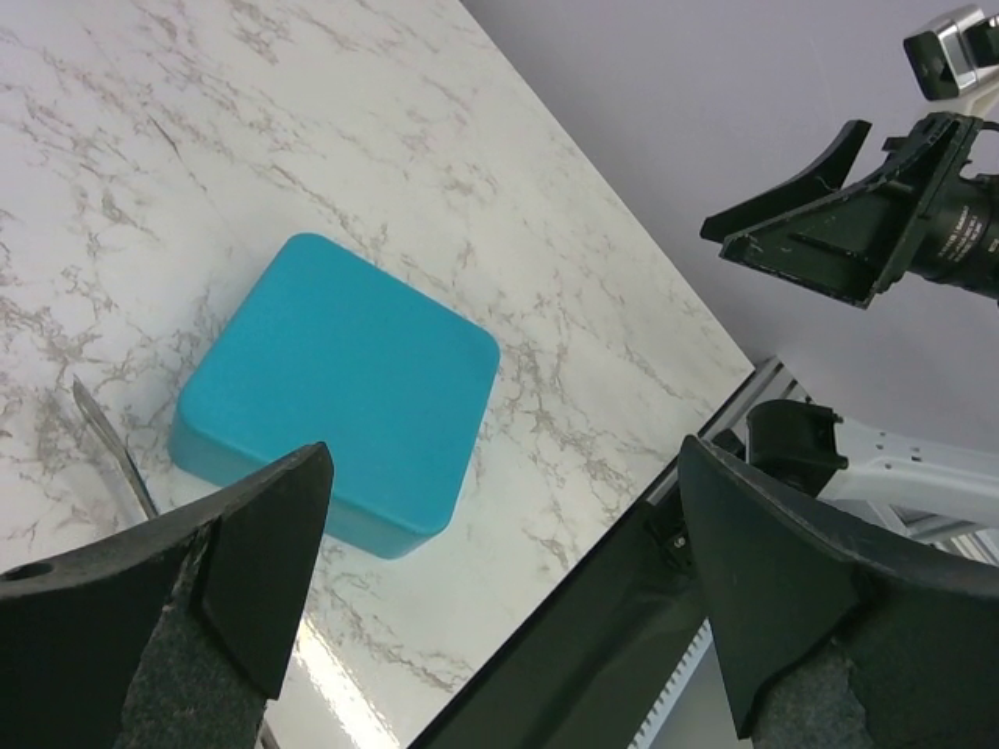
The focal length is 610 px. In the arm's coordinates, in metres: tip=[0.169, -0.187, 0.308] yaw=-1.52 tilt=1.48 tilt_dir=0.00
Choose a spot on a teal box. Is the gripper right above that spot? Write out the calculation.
Teal box: pixel (334, 354)
Spot straight below the gripper: (263, 650)
Error right in the image ≈ -0.004 m
Error up in the image ≈ 0.175 m
Image right, in the arm's axes = (cos(yaw), sin(yaw)) = (cos(-1.52), sin(-1.52)) = (0.051, -0.999)
Image up, in the arm's axes = (-sin(yaw), cos(yaw)) = (0.999, 0.051)
Move = error right × image right + error up × image up = -0.004 × (0.051, -0.999) + 0.175 × (0.999, 0.051) = (0.175, 0.013) m
Goal = tip + move = (0.169, -0.187) + (0.175, 0.013) = (0.344, -0.174) m
Length of the move = √(0.175² + 0.013²) = 0.175 m
Lined up (within 0.02 m)? 0.175 ≥ 0.02, so no
